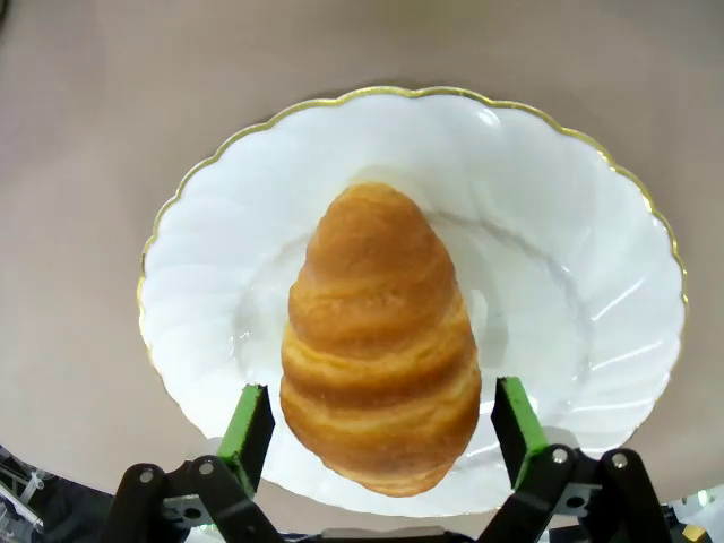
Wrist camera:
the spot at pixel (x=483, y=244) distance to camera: 12cm
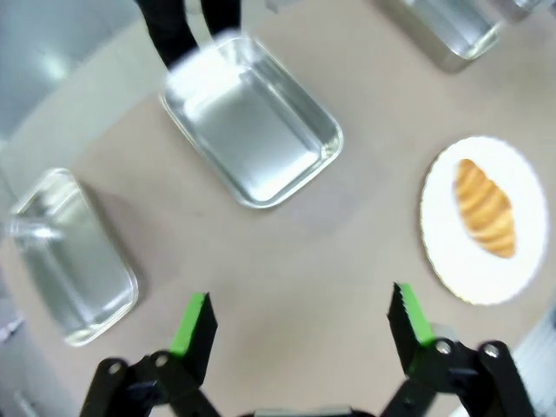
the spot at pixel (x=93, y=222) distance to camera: 35cm
